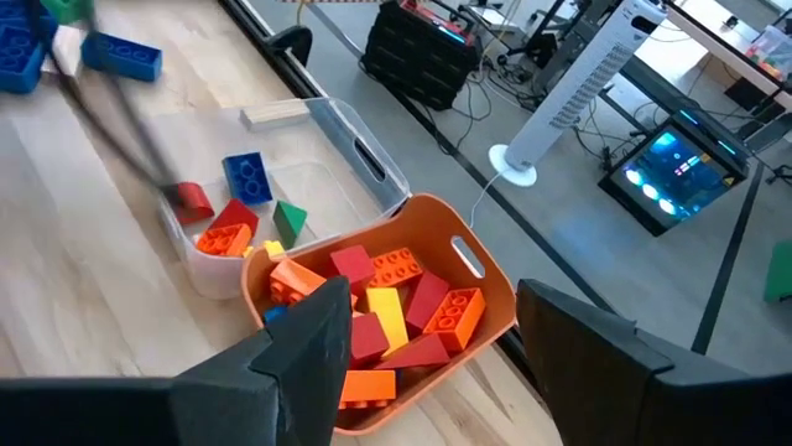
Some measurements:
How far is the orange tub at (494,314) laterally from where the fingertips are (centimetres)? Best guess: 7.2 cm to the right.
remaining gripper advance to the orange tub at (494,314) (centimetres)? Around 21.1 cm to go.
